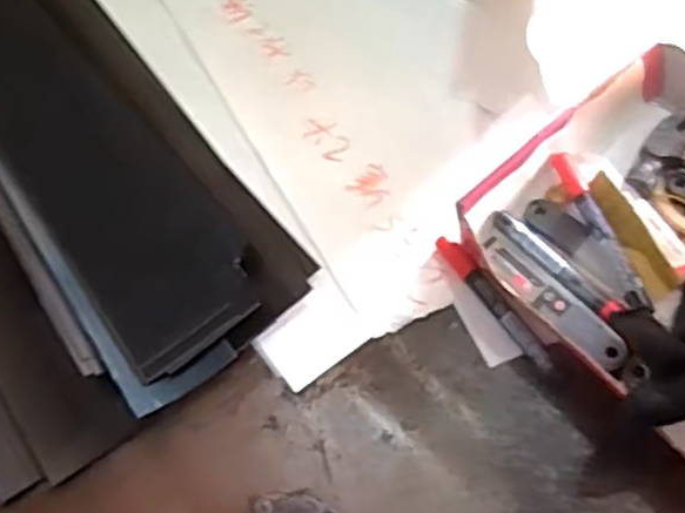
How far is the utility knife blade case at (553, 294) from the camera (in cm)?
57.3
